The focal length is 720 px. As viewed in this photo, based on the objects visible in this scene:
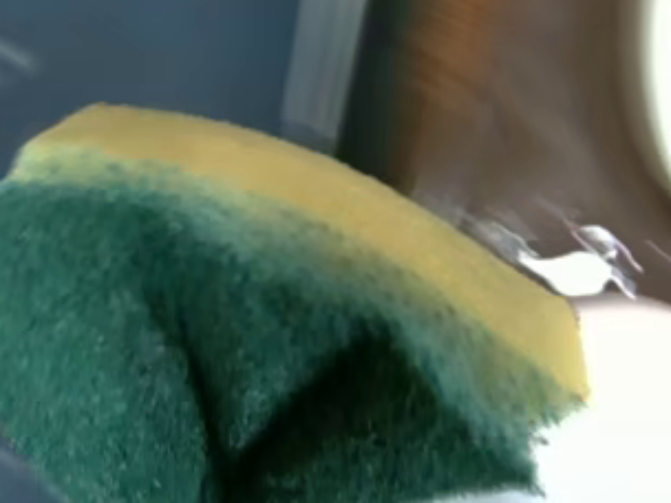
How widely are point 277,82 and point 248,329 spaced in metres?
0.14

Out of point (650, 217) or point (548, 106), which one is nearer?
point (548, 106)

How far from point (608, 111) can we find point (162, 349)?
216 millimetres

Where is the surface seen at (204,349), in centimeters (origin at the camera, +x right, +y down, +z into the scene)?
(-1.6, 1.2, 8.8)

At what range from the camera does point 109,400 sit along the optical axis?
0.09 m

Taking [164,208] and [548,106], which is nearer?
[164,208]

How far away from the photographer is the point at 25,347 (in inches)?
3.62

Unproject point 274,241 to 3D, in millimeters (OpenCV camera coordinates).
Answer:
(-8, -1, 91)

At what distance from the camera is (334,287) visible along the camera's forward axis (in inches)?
3.50

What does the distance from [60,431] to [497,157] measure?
0.621ft

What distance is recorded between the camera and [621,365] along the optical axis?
283 mm

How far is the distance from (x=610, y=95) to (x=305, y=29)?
0.11 metres

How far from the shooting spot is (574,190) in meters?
0.26

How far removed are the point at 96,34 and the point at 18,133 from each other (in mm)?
34

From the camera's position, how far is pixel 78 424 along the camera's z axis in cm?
8.9

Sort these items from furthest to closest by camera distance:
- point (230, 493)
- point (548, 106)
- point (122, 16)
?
point (548, 106) > point (122, 16) > point (230, 493)

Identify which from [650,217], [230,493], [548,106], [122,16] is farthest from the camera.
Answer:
[650,217]

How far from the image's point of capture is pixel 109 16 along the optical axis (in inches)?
7.46

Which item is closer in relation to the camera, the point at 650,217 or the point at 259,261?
the point at 259,261

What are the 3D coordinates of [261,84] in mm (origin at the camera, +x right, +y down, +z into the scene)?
(-22, -48, 210)

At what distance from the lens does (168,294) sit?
8.9 centimetres

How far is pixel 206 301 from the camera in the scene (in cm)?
8.8
